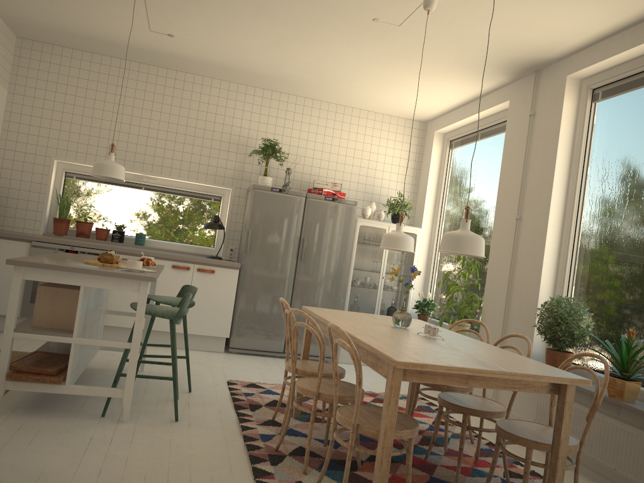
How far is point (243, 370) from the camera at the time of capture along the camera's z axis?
5053mm

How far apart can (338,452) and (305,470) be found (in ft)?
1.53

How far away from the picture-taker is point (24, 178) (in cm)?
570

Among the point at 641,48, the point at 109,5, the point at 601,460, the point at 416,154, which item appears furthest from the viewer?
the point at 416,154

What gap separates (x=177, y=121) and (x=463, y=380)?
4.67 m

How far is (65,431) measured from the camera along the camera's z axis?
9.81 ft

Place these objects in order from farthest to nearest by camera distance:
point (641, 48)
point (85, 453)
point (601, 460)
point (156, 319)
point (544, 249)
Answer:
point (156, 319)
point (544, 249)
point (641, 48)
point (601, 460)
point (85, 453)

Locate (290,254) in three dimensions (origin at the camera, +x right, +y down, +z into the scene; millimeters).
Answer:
(-333, 178, 5840)

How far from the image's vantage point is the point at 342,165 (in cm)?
651

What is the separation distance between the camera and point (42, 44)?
18.8ft

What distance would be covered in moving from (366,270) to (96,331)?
2.98 meters

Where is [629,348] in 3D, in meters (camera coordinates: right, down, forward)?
(1.81, 0.65, 3.28)

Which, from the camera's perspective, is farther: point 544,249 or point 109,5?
point 109,5

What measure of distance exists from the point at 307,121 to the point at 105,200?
2401mm

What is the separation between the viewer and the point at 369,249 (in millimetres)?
6113

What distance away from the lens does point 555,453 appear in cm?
245

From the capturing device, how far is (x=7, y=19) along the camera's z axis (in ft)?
17.1

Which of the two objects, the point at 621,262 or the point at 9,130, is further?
the point at 9,130

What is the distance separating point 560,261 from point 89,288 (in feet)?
11.0

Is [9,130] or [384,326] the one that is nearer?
[384,326]

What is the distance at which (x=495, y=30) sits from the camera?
4.00 m

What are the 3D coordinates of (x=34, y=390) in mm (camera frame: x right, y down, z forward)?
(-1613, 857, 3127)

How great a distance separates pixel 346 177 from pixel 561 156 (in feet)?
8.99
